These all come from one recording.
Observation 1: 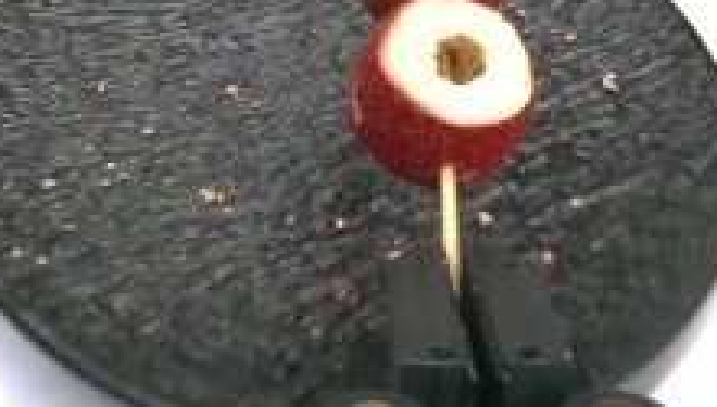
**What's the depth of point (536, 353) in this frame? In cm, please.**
7.7 cm.

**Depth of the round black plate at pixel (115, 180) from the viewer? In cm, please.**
17.7 cm.

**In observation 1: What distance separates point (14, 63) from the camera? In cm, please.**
19.0 cm.

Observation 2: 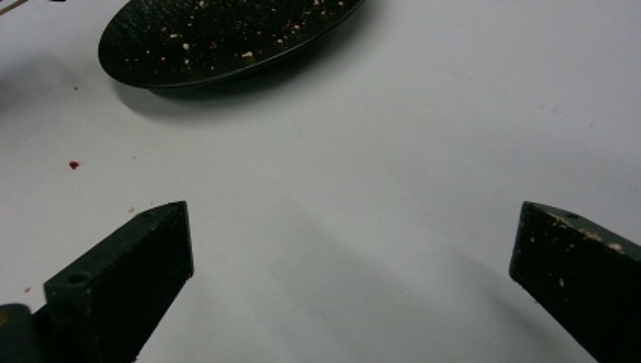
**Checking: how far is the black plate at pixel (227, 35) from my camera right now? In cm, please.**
23.3 cm.

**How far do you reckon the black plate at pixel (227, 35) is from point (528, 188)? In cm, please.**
21.0 cm.

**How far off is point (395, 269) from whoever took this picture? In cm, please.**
12.0 cm.

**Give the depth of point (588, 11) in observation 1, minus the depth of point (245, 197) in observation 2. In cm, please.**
7.0 cm.

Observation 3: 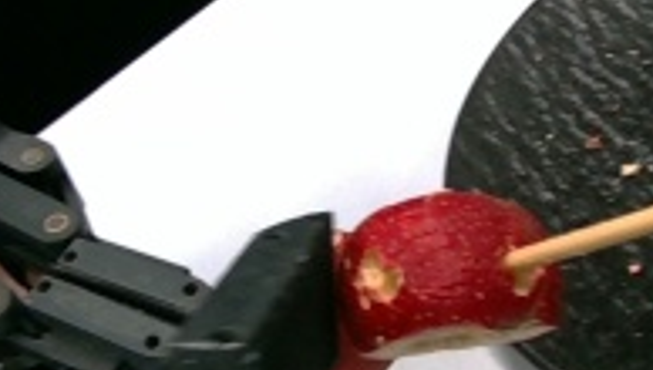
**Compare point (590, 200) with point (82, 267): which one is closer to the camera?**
Point (82, 267).

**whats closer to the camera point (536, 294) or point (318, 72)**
Point (536, 294).

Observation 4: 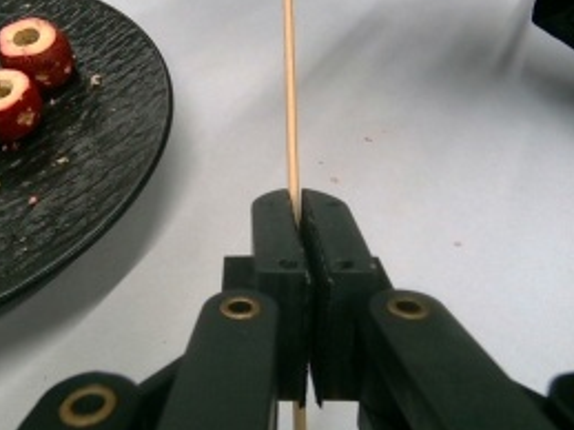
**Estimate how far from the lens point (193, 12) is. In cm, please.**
27.7 cm.

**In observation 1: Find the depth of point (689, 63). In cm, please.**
20.6 cm.

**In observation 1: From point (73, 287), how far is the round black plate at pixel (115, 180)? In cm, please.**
3.5 cm.

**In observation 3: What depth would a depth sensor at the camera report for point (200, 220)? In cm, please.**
33.5 cm.

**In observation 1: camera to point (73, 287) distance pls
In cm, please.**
15.1 cm.

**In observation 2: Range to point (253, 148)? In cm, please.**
17.4 cm.

